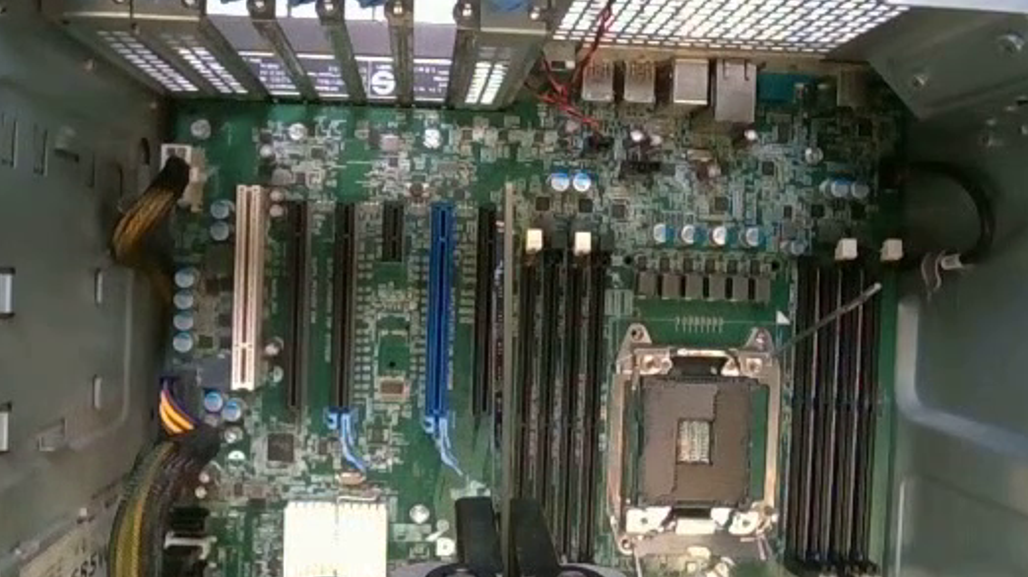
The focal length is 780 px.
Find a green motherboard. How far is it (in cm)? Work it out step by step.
Position in the image: (398, 398)
Edges: (171, 334), (799, 352)
Apparent span = √((799 - 171)² + (352 - 334)²) = 628 px
Physical span ≈ 27.6 cm
Distance = focal length · physical span / apparent span = 780 · 27.6 / 628 = 34.3 cm
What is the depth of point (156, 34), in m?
0.240
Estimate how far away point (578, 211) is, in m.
0.342
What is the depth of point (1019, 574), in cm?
27.4
